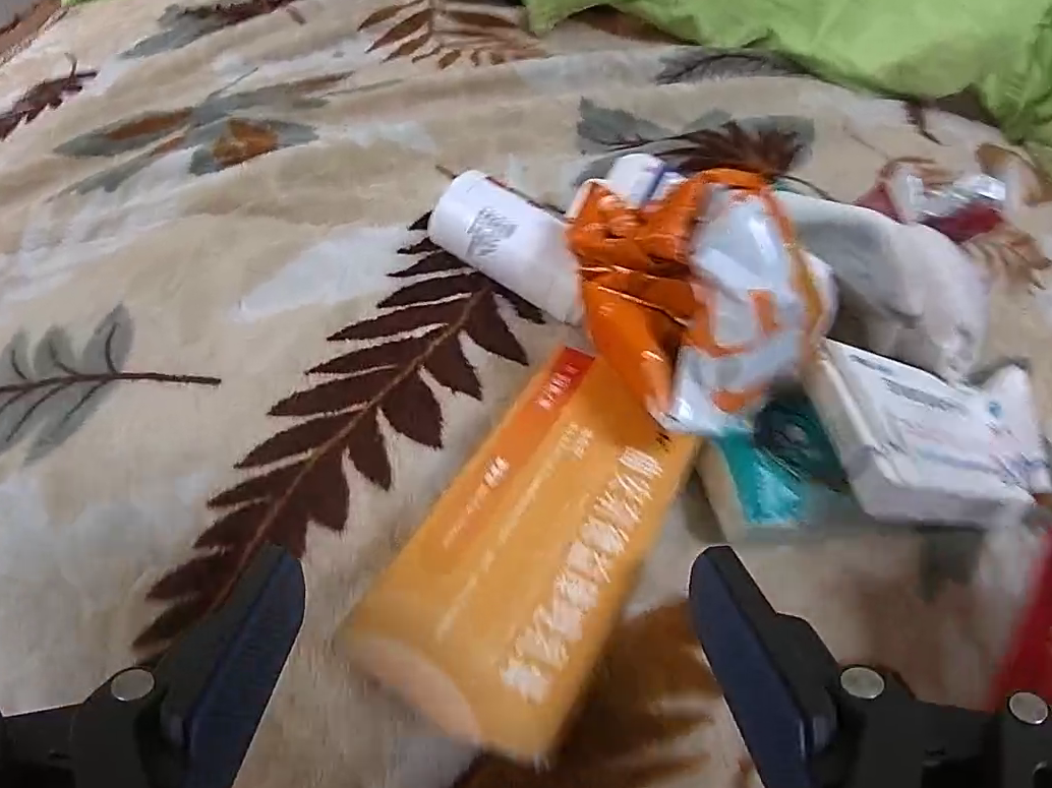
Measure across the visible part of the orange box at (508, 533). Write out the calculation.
True size ≈ 4.6 cm
Opposite edges: (448, 488), (617, 616)
Size in the image = sqrt((617 - 448)^2 + (616 - 488)^2) = 212 px
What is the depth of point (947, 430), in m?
0.161
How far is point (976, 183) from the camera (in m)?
0.179
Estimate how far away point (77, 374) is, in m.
0.172
